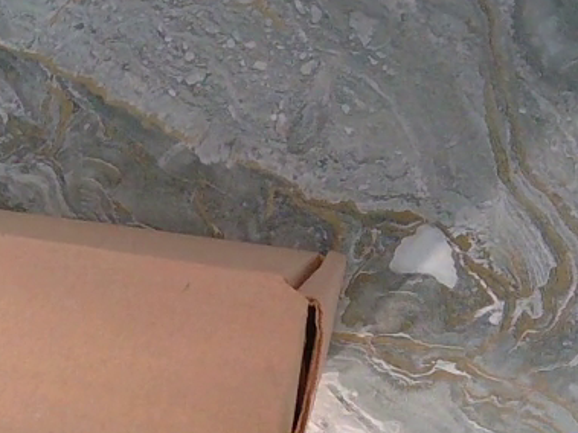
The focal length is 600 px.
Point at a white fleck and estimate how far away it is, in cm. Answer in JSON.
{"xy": [424, 252], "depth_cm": 19.2}
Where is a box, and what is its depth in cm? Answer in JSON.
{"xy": [51, 356], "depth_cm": 8.4}
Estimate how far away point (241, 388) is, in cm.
8.0
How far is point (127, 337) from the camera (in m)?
0.09
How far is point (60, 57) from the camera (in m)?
0.21
